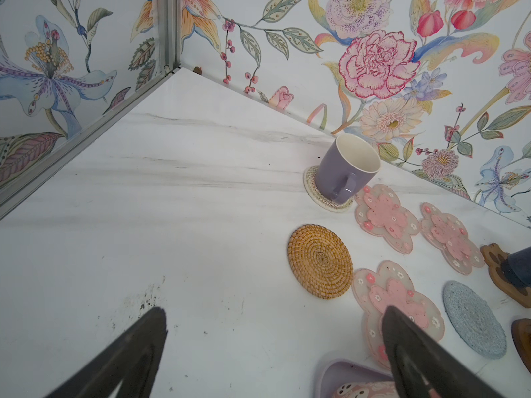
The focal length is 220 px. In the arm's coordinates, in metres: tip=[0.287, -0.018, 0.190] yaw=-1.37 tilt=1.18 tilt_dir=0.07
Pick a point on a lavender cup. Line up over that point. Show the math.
Lavender cup: at (358, 171)
Spot straight below the gripper: (215, 365)
Offset right in the picture ≈ 0.167 m
Offset up in the picture ≈ 0.221 m
Picture right, in the arm's axes = (cos(yaw), sin(yaw)) = (cos(-1.37), sin(-1.37)) = (0.199, -0.980)
Picture up, in the arm's axes = (-sin(yaw), cos(yaw)) = (0.980, 0.199)
Move = offset right × picture right + offset up × picture up = 0.167 × (0.199, -0.980) + 0.221 × (0.980, 0.199) = (0.250, -0.120) m
Target = tip + move = (0.287, -0.018) + (0.250, -0.120) = (0.537, -0.138) m
Distance to move = √(0.250² + (-0.120)²) = 0.277 m
Lined up before the move (within 0.02 m)? 0.277 ≥ 0.02, so no
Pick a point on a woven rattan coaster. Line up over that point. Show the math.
Woven rattan coaster: at (320, 261)
Spot straight below the gripper: (215, 365)
Offset right in the picture ≈ 0.133 m
Offset up in the picture ≈ 0.119 m
Picture right, in the arm's axes = (cos(yaw), sin(yaw)) = (cos(-1.37), sin(-1.37)) = (0.199, -0.980)
Picture up, in the arm's axes = (-sin(yaw), cos(yaw)) = (0.980, 0.199)
Move = offset right × picture right + offset up × picture up = 0.133 × (0.199, -0.980) + 0.119 × (0.980, 0.199) = (0.143, -0.107) m
Target = tip + move = (0.287, -0.018) + (0.143, -0.107) = (0.430, -0.125) m
Distance to move = √(0.143² + (-0.107)²) = 0.179 m
Lined up before the move (within 0.02 m)? 0.179 ≥ 0.02, so no
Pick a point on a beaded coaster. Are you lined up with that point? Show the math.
Beaded coaster: at (329, 205)
Spot straight below the gripper: (215, 365)
Offset right in the picture ≈ 0.166 m
Offset up in the picture ≈ 0.224 m
Picture right, in the arm's axes = (cos(yaw), sin(yaw)) = (cos(-1.37), sin(-1.37)) = (0.199, -0.980)
Picture up, in the arm's axes = (-sin(yaw), cos(yaw)) = (0.980, 0.199)
Move = offset right × picture right + offset up × picture up = 0.166 × (0.199, -0.980) + 0.224 × (0.980, 0.199) = (0.253, -0.118) m
Target = tip + move = (0.287, -0.018) + (0.253, -0.118) = (0.540, -0.136) m
Distance to move = √(0.253² + (-0.118)²) = 0.279 m
Lined up (within 0.02 m)? 0.279 ≥ 0.02, so no
